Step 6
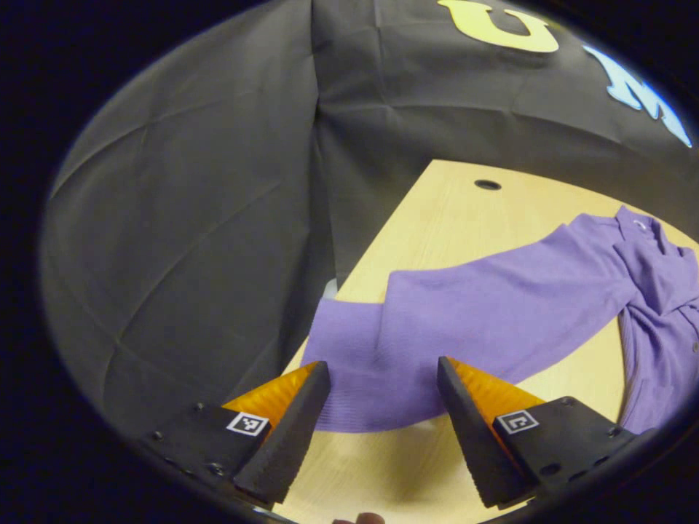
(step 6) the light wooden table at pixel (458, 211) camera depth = 32.5 centimetres
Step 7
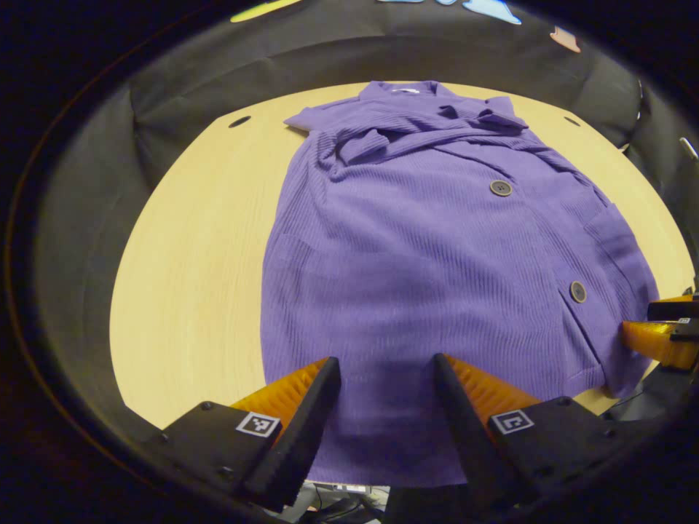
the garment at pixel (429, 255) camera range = 15.8 centimetres
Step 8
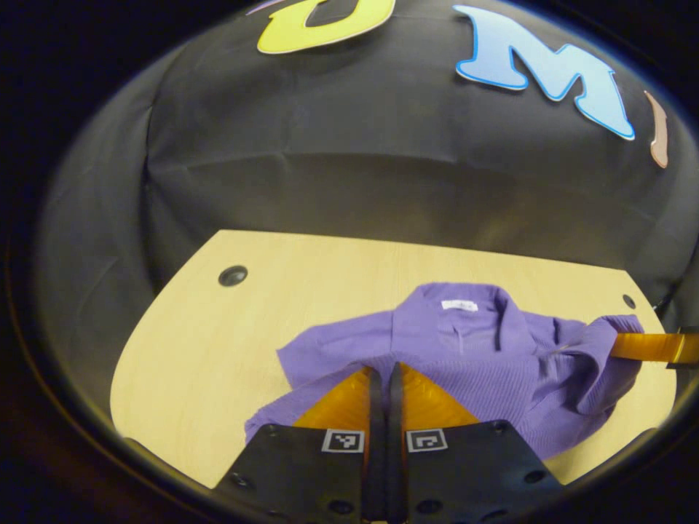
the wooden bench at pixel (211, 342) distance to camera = 26.2 centimetres
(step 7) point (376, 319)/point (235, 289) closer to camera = Point (376, 319)
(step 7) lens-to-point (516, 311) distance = 12.6 centimetres
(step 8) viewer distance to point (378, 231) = 45.3 centimetres
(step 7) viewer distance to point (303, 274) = 16.9 centimetres
